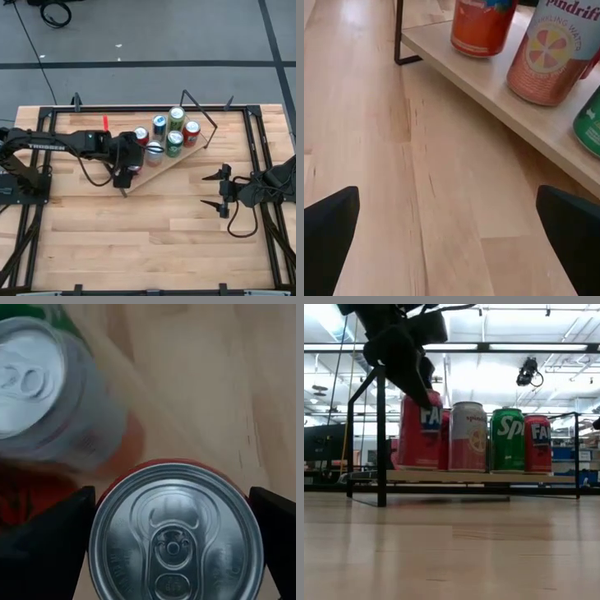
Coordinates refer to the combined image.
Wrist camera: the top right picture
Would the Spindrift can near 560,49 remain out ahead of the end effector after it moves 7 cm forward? Yes.
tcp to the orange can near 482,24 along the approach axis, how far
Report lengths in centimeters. Roughly 22 cm.
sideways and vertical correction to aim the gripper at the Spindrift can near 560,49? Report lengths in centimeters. Right 10 cm, then up 6 cm.
